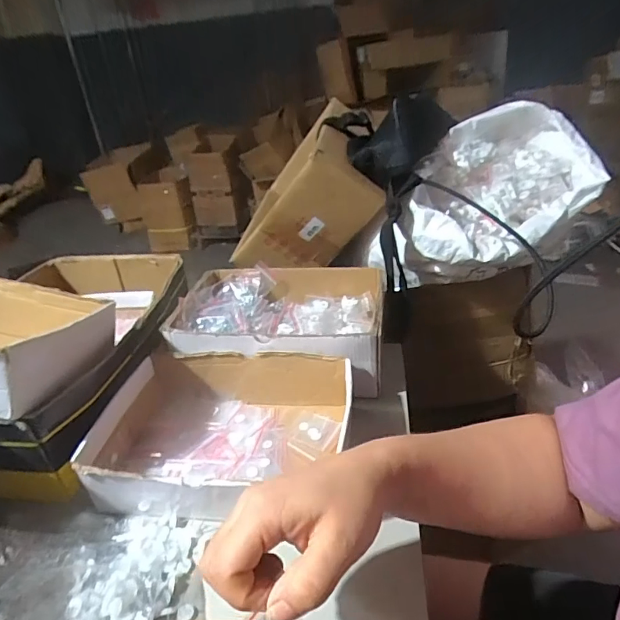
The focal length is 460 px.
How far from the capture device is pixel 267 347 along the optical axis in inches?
20.23

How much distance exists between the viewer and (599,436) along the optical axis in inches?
12.56

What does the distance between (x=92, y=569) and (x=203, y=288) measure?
36.2cm

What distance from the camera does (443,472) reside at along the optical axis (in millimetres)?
310

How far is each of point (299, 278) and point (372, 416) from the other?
9.02 inches

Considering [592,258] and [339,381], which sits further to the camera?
[592,258]

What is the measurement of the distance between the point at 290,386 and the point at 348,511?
279 mm

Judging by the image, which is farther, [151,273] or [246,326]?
[151,273]

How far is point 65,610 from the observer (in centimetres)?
32.5

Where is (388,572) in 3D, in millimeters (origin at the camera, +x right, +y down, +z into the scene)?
(62, 208, 367)

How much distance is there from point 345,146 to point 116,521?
0.600 m

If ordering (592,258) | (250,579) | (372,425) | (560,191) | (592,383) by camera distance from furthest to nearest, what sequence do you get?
(592,258) → (592,383) → (560,191) → (372,425) → (250,579)

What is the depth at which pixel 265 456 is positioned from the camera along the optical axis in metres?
0.468

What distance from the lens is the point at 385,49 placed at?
8.121 ft

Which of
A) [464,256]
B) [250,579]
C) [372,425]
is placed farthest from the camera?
[464,256]

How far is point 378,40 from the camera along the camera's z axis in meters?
2.510

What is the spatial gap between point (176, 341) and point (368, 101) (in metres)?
2.489

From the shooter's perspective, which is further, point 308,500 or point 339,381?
point 339,381

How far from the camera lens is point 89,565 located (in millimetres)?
356

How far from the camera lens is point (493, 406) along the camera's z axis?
0.785m

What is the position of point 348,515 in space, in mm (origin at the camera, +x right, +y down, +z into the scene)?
(21, 113, 255)

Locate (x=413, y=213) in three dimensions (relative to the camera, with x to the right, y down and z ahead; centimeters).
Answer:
(13.2, -12.4, 59.3)

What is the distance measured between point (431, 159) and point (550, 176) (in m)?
0.166
